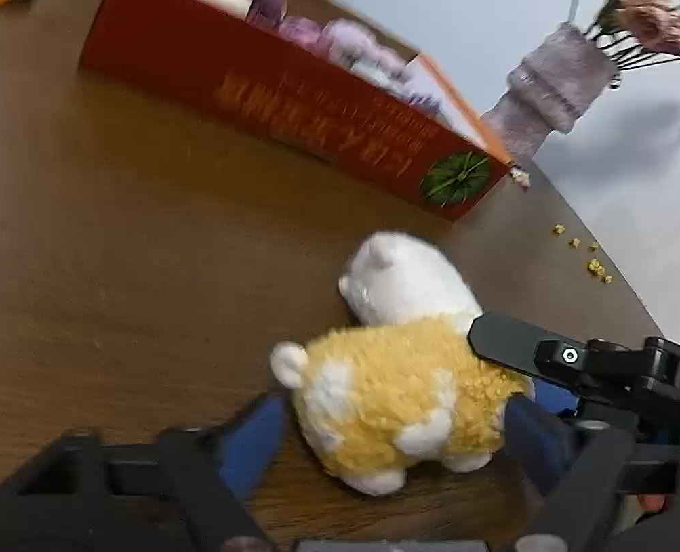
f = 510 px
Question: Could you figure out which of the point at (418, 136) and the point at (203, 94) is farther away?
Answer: the point at (418, 136)

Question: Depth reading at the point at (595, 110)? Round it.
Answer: 0.85 m

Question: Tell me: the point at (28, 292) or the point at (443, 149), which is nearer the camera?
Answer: the point at (28, 292)

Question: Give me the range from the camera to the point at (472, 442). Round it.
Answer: 0.17 m

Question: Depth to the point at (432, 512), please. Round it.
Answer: 0.19 m

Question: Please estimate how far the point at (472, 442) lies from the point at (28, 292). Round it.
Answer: 0.16 m

